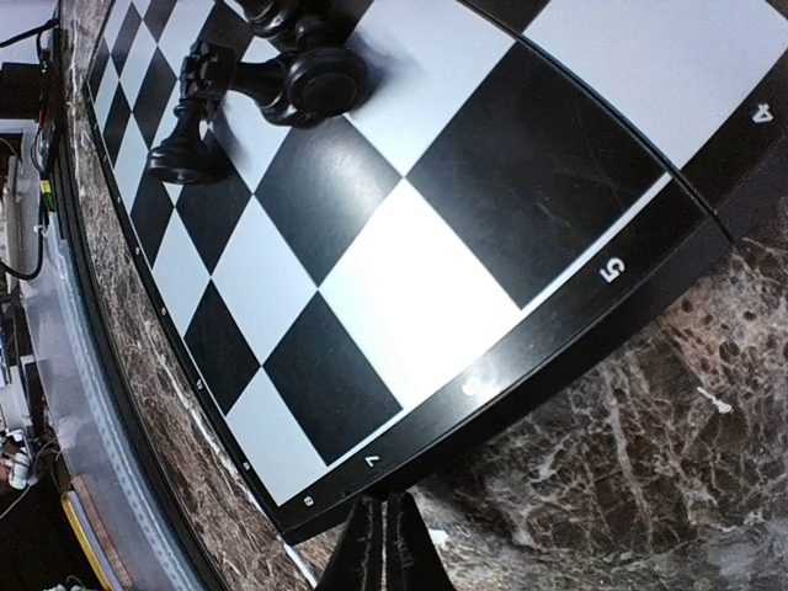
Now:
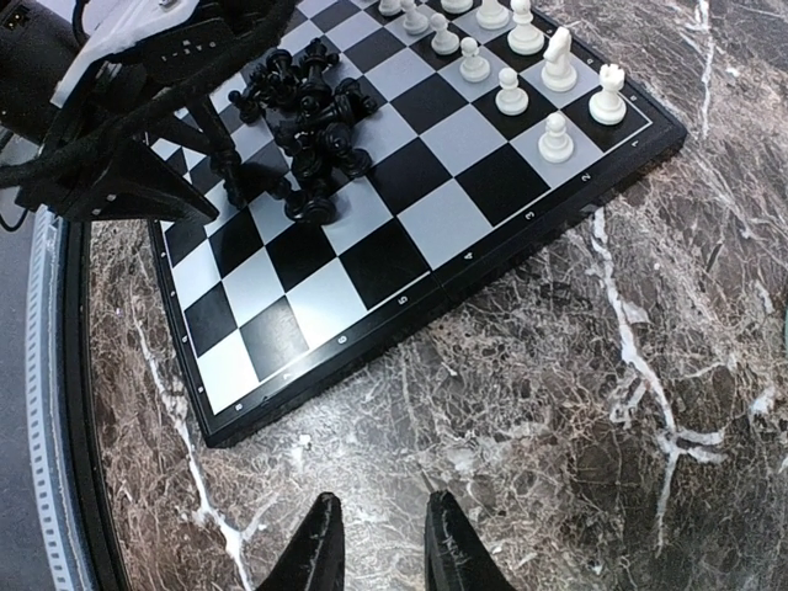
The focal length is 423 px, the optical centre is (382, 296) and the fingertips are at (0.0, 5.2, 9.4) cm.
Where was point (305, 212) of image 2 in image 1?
[296, 94]
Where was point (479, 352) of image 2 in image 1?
[778, 354]
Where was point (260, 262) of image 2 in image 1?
[256, 230]
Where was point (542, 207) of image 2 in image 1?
out of view
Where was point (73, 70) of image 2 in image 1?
out of view
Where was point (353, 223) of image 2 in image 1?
[422, 83]
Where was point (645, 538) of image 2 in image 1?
out of view
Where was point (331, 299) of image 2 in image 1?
[420, 291]
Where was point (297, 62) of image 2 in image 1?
out of view
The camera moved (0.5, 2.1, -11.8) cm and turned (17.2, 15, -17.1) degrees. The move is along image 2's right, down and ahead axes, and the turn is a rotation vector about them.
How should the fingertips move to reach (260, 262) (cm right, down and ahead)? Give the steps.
Match in image 1: (256, 230)
Lens distortion: small
With the camera's turn undone = (256, 230) rotated by (-17.2, -15, 17.1) degrees = (135, 301)
Shift in x = 135 - 260 = -125 px
Pixels from centre = 135 - 382 = -247 px
Depth = (focal length · move right - pixels from centre · move ahead) / shift = (423 · 0.5 - (-247) · (-11.8)) / (-125) = (211.5 - 2914.6) / (-125) = -2703.1 / (-125) = 21.6 cm
Right of the camera ≈ -6.4 cm
Down from the camera ≈ -1.8 cm
Offset = (right, down, depth) - fingertips = (-6.4, -1.8, 21.6) - (0.0, 5.2, 9.4) = (-6.4, -7.0, 12.2) cm
If I closed now, would that point be between the fingertips? no
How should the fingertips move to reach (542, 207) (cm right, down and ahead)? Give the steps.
Match in image 1: out of view, so can't triangulate
Depth ≈ 16.8 cm
Right of the camera ≈ 6.8 cm
Down from the camera ≈ -3.8 cm
Offset = (right, down, depth) - fingertips = (6.8, -3.8, 16.8) - (0.0, 5.2, 9.4) = (6.8, -9.0, 7.4) cm
If I closed now, would that point be between the fingertips? no
